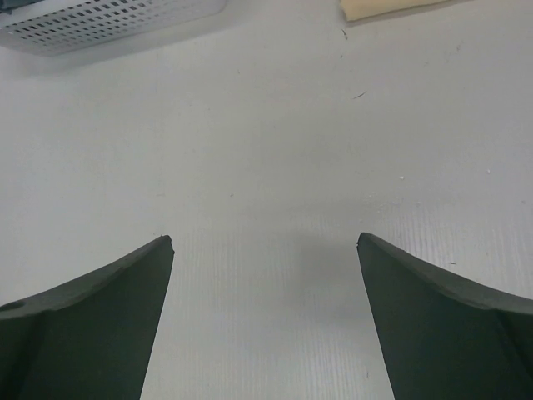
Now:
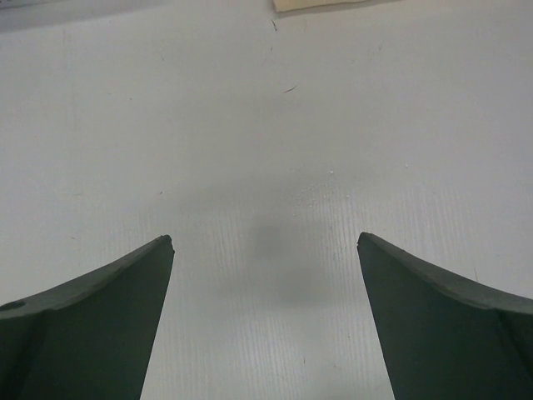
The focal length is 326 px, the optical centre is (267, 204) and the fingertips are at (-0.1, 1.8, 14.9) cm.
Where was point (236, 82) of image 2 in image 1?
[306, 92]
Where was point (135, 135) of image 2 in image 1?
[211, 145]
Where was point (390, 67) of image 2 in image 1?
[469, 68]
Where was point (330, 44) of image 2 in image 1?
[402, 49]
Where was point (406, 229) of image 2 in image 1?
[488, 241]
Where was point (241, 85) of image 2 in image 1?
[310, 94]
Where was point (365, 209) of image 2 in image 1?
[438, 217]
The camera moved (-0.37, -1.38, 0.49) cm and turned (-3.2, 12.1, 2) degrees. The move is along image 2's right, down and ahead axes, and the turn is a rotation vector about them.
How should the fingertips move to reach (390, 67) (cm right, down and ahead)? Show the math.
Same point in image 1: (469, 68)
Lens distortion: small
Without the rotation = (469, 68) rotated by (3.2, -12.1, -2) degrees = (383, 55)
Disparity in y = 55 - 67 = -12 px
Pixels from centre = 55 - 204 = -149 px
Depth = (focal length × move down - pixels from centre × move ahead) / disparity = (326 × (-1.38) - (-149) × 0.49) / (-12) = (-449.88 - (-73.01)) / (-12) = -376.87 / (-12) = 31.4 cm
Right of the camera = (x - centre x) × depth / focal length = (390 - 267) × 31.4 / 326 = 11.8 cm
Down from the camera = (y - centre y) × depth / focal length = (67 - 204) × 31.4 / 326 = -13.2 cm
Offset = (right, down, depth) - fingertips = (11.8, -13.2, 31.4) - (-0.1, 1.8, 14.9) = (11.9, -15.0, 16.5) cm
Between the fingers? no
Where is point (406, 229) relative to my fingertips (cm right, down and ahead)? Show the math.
Same point in image 1: (488, 241)
Lens distortion: small
Without the rotation = (488, 241) rotated by (3.2, -12.1, -2) degrees = (399, 214)
Disparity in y = 214 - 229 = -15 px
Pixels from centre = 214 - 204 = 10 px
Depth = (focal length × move down - pixels from centre × move ahead) / disparity = (326 × (-1.38) - 10 × 0.49) / (-15) = (-449.88 - 4.9) / (-15) = -454.78 / (-15) = 30.3 cm
Right of the camera = (x - centre x) × depth / focal length = (406 - 267) × 30.3 / 326 = 12.9 cm
Down from the camera = (y - centre y) × depth / focal length = (229 - 204) × 30.3 / 326 = 2.3 cm
Offset = (right, down, depth) - fingertips = (12.9, 2.3, 30.3) - (-0.1, 1.8, 14.9) = (13.0, 0.5, 15.4) cm
Between the fingers? no
